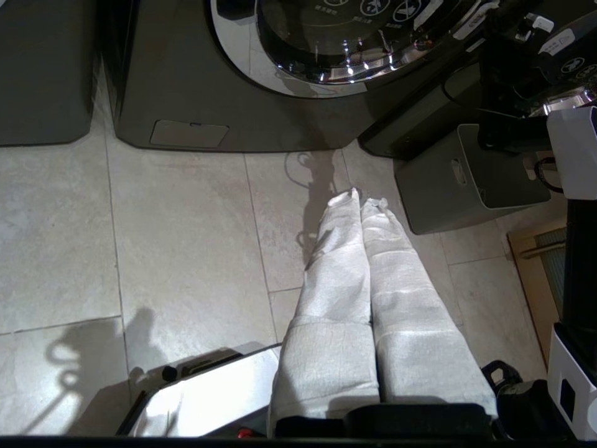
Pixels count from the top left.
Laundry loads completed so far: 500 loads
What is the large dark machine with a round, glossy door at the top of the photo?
It looks like a front-loading washing machine or dryer.
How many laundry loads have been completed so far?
So far, 500 loads have been completed.
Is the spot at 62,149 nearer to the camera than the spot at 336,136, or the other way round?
spot at 62,149
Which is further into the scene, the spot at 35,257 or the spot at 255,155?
spot at 255,155
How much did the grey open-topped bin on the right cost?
The photo can't tell me its price.
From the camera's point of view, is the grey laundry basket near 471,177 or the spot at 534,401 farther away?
grey laundry basket near 471,177
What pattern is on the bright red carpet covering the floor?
There's no red carpet; the floor is pale tile.
